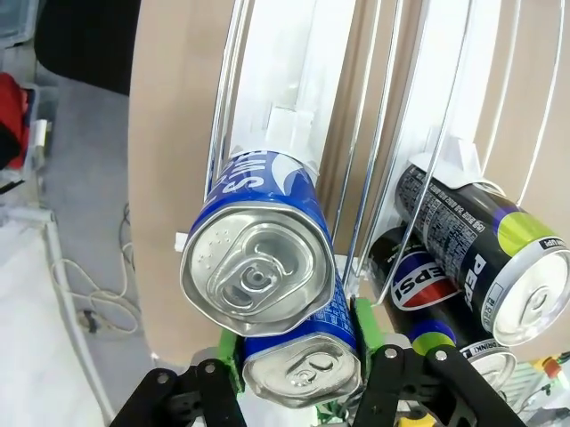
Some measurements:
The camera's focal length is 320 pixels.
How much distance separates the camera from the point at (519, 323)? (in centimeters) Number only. 11.5
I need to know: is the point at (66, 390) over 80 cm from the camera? yes
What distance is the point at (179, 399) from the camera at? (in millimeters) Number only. 88
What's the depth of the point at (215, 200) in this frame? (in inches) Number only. 4.1
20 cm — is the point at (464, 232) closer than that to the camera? yes
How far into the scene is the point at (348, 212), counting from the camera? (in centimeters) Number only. 24.8
